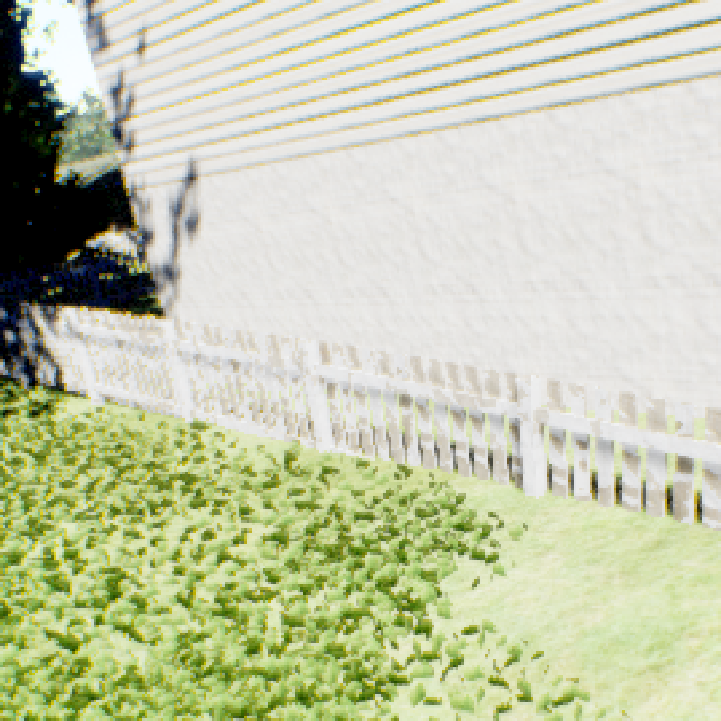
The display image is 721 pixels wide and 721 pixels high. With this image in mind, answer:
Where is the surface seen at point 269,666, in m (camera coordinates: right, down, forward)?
(-0.48, 1.64, 4.44)

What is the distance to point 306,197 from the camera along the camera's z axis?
10.1 m

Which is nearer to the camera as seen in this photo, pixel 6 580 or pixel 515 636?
pixel 515 636

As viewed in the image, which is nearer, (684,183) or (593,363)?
(684,183)

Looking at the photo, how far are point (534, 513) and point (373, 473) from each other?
185 centimetres

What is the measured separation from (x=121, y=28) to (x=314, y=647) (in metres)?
9.49

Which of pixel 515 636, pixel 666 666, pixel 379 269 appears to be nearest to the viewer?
pixel 666 666

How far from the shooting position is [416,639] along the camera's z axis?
4483 mm

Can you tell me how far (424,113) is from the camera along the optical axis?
859 cm

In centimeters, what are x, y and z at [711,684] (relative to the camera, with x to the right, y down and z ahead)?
(164, 150, 364)

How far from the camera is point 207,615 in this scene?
5150 mm

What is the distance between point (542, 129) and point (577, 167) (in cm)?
46

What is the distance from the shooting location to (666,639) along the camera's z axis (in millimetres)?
3972

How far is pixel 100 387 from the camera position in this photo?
479 inches

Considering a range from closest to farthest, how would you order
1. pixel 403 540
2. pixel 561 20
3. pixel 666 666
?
pixel 666 666 < pixel 403 540 < pixel 561 20

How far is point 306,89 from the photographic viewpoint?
970 centimetres

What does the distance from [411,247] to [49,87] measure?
1687 centimetres

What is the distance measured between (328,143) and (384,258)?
4.31ft

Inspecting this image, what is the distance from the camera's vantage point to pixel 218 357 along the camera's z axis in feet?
31.3

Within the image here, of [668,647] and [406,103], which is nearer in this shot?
[668,647]

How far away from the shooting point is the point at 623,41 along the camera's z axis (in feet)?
22.8

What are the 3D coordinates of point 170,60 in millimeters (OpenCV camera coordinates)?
(-2139, -3394, 11293)

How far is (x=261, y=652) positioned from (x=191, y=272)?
8.39 m
